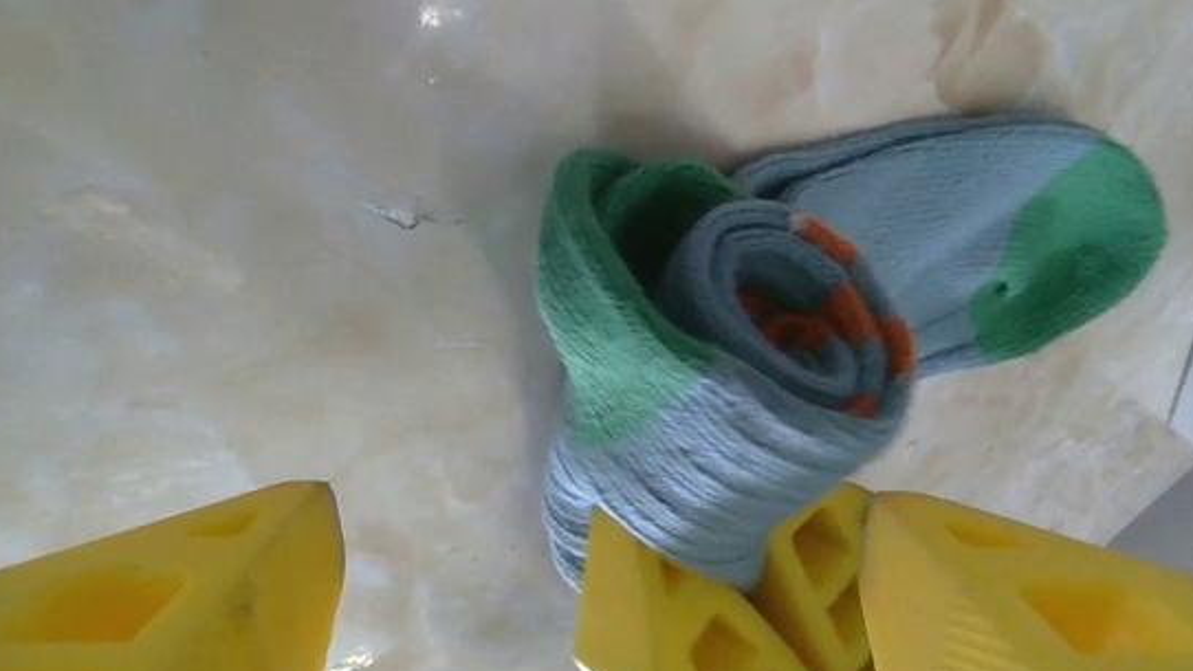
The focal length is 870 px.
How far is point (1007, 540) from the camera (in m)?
0.078
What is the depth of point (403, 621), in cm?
19.4
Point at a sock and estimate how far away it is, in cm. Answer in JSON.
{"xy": [725, 405], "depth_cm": 11.1}
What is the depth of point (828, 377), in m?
0.119
